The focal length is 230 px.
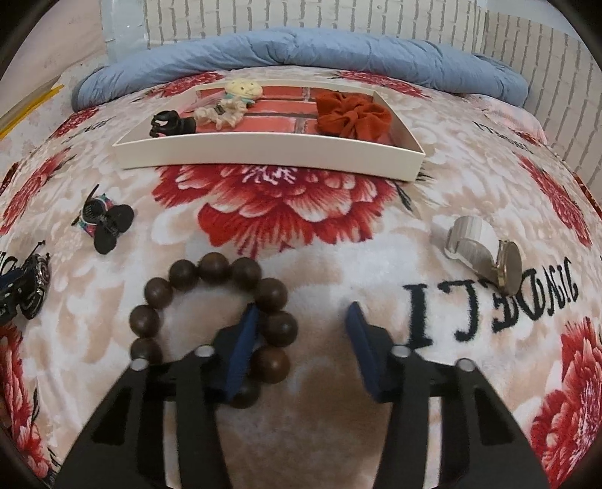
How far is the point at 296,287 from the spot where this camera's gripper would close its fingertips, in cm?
1.4

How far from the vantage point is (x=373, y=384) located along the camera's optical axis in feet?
0.215

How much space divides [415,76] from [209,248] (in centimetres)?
84.6

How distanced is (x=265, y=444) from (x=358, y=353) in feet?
0.206

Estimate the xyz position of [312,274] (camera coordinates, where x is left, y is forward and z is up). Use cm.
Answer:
(-0.6, 14.0, -1.6)

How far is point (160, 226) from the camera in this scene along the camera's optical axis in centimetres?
15.9

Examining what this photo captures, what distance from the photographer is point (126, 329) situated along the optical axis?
0.105 m

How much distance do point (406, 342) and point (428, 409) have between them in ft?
0.228

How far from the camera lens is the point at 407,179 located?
8.02 inches

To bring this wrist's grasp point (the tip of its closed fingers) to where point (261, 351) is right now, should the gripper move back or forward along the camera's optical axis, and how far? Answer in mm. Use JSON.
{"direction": "back", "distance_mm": 31}

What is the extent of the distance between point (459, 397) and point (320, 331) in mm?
79

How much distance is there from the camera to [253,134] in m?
0.177

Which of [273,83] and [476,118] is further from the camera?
[476,118]

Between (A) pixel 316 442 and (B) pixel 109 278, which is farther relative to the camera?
(B) pixel 109 278

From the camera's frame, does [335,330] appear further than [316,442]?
Yes

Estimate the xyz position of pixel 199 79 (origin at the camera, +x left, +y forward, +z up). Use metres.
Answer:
(0.298, 0.493, 0.486)

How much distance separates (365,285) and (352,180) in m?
0.111

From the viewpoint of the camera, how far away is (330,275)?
14.0 centimetres

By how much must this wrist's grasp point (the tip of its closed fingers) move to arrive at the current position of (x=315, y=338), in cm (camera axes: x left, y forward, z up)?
(-0.6, -1.5, -1.1)

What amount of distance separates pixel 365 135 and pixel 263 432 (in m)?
0.257

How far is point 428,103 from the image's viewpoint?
1.341ft

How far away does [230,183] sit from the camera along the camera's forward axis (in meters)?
0.191

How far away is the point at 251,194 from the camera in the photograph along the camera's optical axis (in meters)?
0.183

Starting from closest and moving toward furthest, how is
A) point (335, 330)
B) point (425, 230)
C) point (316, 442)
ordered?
1. point (316, 442)
2. point (335, 330)
3. point (425, 230)

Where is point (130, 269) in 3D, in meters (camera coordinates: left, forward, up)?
(0.124, 0.133, -0.016)

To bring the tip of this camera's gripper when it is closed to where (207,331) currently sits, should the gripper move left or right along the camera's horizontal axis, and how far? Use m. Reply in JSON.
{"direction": "left", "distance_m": 0.053}

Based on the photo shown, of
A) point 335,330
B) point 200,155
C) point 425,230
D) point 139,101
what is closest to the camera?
point 335,330
